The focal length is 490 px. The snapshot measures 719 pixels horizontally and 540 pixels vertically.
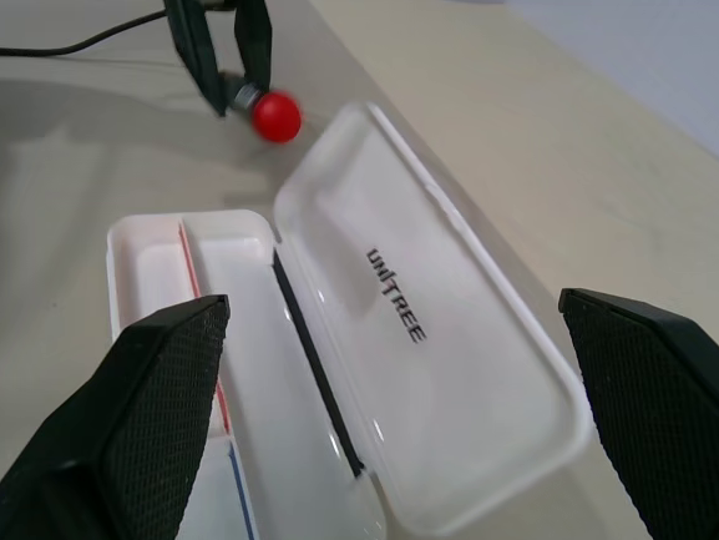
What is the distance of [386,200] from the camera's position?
230 mm

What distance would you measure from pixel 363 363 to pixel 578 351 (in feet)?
0.487

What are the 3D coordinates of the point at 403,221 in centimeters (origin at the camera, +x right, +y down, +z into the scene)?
(1.9, -2.2, 22.0)

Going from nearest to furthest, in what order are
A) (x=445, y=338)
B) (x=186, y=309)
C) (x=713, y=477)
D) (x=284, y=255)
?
(x=713, y=477) → (x=186, y=309) → (x=445, y=338) → (x=284, y=255)

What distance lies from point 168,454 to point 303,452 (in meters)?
0.151

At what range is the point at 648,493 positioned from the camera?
7.2 centimetres

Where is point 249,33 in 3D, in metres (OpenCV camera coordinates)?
(-0.056, -0.121, 0.251)

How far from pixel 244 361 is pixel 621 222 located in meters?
0.335

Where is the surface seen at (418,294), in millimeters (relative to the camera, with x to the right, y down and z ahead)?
(25, 11, 207)

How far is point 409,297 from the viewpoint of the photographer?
0.211 metres

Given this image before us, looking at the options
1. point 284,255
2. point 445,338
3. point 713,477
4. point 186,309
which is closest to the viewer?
point 713,477

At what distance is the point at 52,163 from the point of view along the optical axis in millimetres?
299

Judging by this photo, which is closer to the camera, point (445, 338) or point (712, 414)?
point (712, 414)

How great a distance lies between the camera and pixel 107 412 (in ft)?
0.196

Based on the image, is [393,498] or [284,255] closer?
[393,498]

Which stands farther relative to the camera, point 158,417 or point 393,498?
point 393,498

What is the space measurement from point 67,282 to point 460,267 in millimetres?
192

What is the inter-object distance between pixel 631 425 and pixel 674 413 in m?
0.011

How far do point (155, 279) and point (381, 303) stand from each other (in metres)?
0.125

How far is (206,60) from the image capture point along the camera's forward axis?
23.1 centimetres

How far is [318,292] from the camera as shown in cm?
27.0

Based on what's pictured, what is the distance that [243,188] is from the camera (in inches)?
13.10

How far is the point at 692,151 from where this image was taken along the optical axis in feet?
1.844
